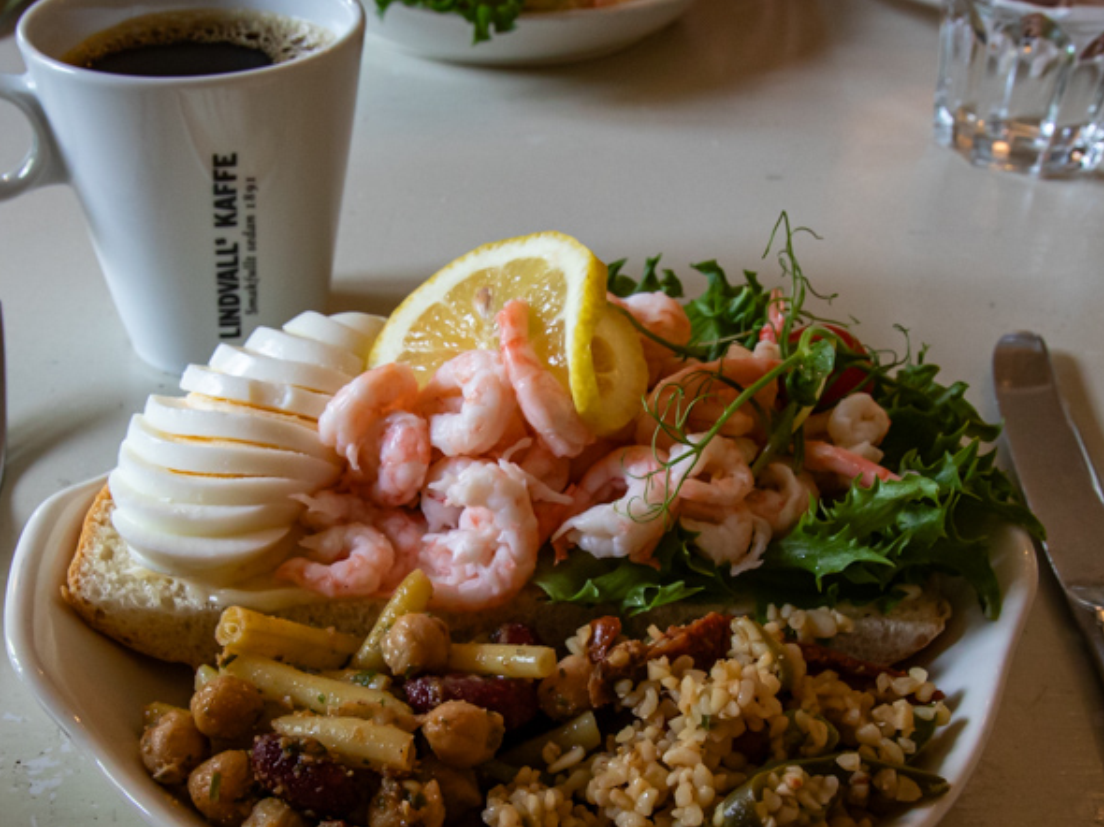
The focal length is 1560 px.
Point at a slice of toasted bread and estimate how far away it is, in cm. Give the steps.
Pixel: (197, 607)
Edge pixels: (62, 592), (938, 629)
Size in pixels = sqrt((938 - 62)^2 + (629 - 592)^2) = 877 px
Actual size: about 19.9 cm
Distance = focal length * actual size / size in pixels = 1560 * 19.9 / 877 = 35.4 cm
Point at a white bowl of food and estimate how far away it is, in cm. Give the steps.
Pixel: (491, 601)
Edge pixels: (4, 616), (1030, 601)
Size in pixels = sqrt((1030 - 4)^2 + (616 - 601)^2) = 1026 px
Actual size: about 22.8 cm
Distance = focal length * actual size / size in pixels = 1560 * 22.8 / 1026 = 34.7 cm
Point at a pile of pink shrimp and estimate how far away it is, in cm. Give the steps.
Pixel: (558, 472)
Edge pixels: (300, 500), (884, 421)
Size in pixels = sqrt((884 - 300)^2 + (500 - 421)^2) = 589 px
Actual size: about 13.5 cm
Distance = focal length * actual size / size in pixels = 1560 * 13.5 / 589 = 35.8 cm
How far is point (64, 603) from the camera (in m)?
0.346
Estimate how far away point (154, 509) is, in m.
0.348
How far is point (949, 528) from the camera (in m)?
0.350
